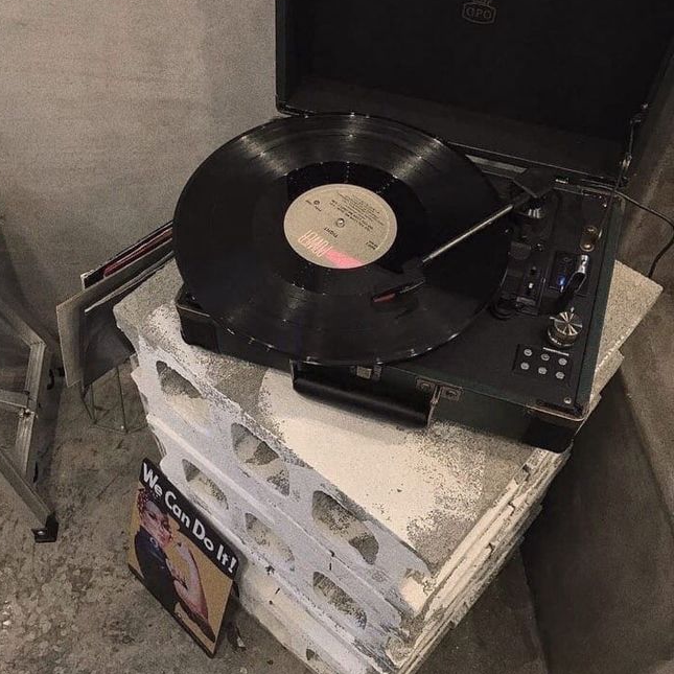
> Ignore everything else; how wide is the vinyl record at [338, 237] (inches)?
11.2 inches
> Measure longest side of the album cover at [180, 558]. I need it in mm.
233 millimetres
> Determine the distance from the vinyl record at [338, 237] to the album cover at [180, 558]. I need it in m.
0.489 metres
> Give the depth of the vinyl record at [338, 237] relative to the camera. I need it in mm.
948 millimetres
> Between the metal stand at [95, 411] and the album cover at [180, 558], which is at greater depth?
the metal stand
